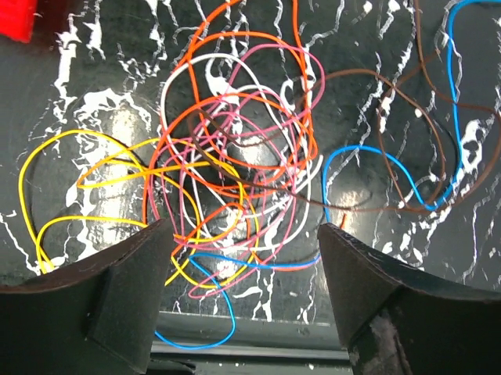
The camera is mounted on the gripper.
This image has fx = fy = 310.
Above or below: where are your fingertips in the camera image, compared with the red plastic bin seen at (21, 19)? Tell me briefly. The fingertips appear below the red plastic bin seen at (21, 19) in the camera image.
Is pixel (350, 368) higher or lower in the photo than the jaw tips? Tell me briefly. Pixel (350, 368) is lower in the photo.
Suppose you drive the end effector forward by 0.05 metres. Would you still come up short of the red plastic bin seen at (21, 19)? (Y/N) Y
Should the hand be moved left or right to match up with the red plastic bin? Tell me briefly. Left, I think.
